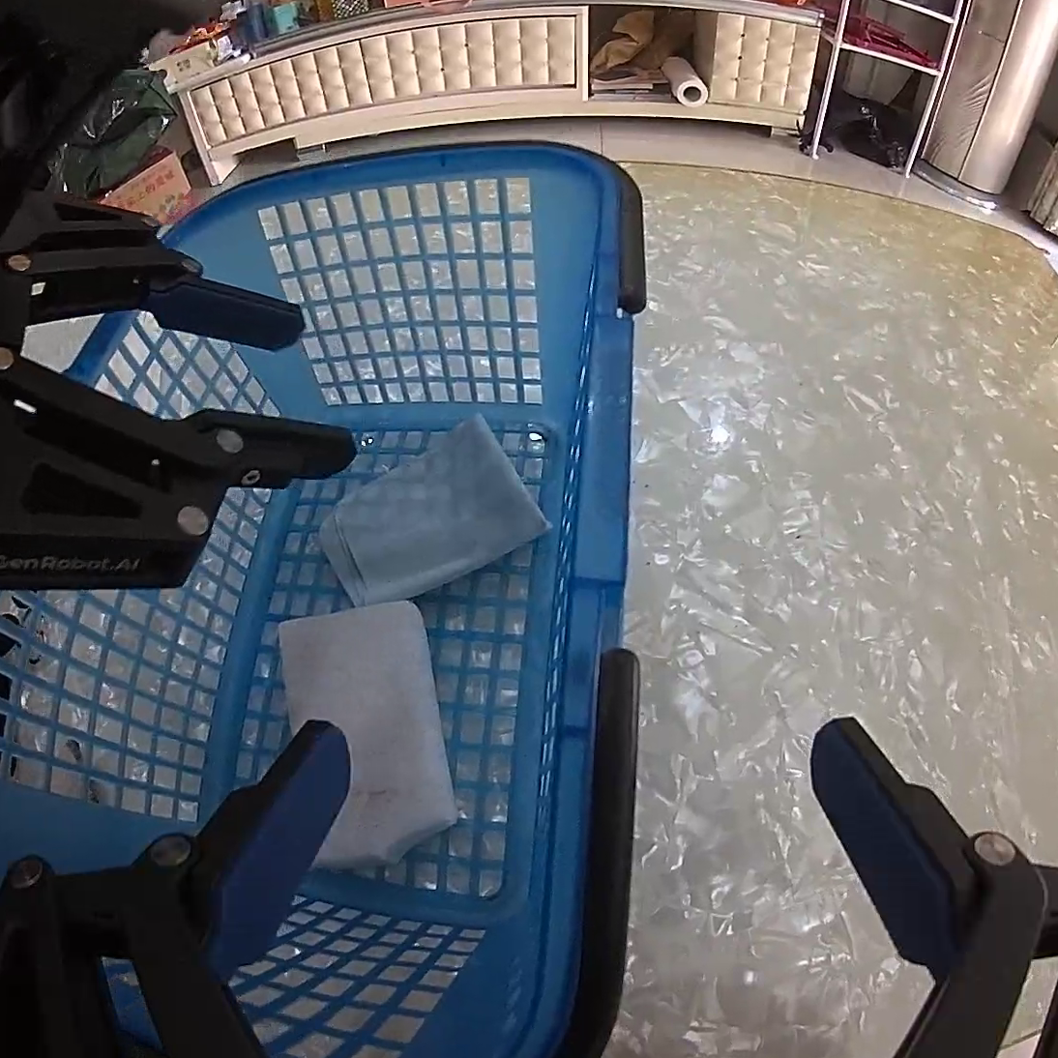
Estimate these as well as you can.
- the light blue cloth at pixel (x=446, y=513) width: 3.4in.
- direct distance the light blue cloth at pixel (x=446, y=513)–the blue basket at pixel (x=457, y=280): 3.7in.
